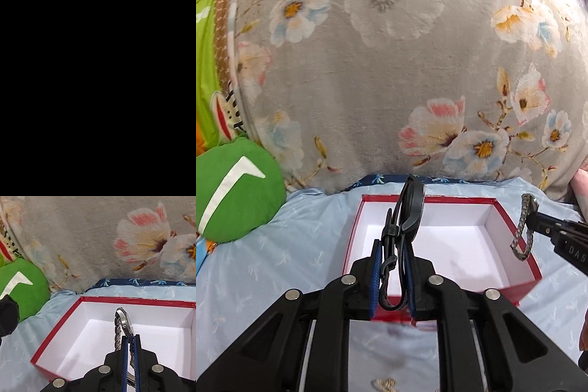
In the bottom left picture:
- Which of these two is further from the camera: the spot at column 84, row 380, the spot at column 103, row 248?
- The spot at column 103, row 248
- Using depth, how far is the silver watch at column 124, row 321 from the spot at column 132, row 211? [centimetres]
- 34.1 cm
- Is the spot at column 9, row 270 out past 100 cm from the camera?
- No
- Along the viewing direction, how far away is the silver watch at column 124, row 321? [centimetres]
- 11.7 cm
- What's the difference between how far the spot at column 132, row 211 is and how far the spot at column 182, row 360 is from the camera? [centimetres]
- 8.2 cm
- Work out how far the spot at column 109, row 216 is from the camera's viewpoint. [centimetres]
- 37.9 cm
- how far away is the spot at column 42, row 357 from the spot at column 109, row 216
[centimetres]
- 40.2 cm
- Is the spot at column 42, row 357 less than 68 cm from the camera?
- Yes
